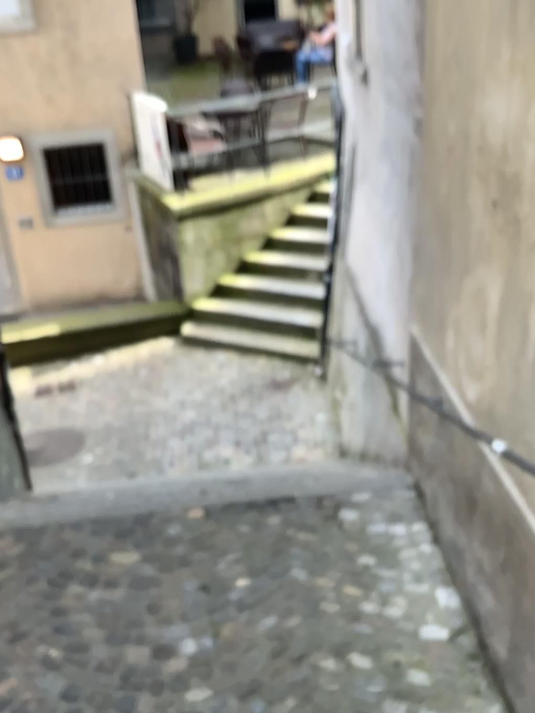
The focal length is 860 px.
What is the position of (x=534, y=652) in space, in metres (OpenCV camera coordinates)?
(0.76, 0.84, 2.43)

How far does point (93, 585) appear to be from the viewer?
355 cm

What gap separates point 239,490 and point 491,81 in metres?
2.27

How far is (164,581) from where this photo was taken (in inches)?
139

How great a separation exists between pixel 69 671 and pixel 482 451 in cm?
169

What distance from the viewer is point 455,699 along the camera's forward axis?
284 cm

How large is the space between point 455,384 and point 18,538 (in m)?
2.10

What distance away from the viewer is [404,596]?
335cm

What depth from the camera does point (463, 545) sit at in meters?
3.29

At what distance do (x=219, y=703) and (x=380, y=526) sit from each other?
122 centimetres

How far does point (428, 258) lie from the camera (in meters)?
3.63

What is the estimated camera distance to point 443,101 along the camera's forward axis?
3.16m

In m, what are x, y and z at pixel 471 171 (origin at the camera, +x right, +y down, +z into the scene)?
(0.66, -0.60, 2.87)

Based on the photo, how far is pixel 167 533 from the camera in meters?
3.86

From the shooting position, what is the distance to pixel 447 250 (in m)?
3.25

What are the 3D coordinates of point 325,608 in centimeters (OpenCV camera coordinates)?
(23, 99, 332)
